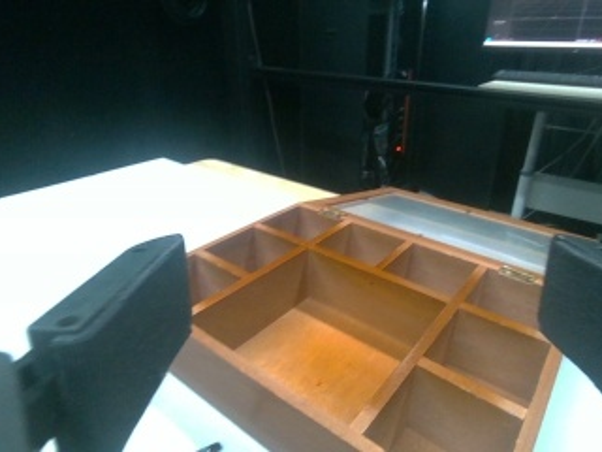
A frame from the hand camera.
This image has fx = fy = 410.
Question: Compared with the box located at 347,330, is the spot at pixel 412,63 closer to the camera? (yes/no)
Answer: no

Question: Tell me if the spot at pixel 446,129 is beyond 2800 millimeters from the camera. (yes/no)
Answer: no

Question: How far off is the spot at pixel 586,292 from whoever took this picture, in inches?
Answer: Depth: 3.1 inches.

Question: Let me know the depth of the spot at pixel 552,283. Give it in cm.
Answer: About 8.8 centimeters.

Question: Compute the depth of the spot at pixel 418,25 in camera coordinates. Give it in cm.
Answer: I'd estimate 182.6 centimeters.

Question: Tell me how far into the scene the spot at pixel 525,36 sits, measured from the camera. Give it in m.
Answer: Around 1.382 meters.

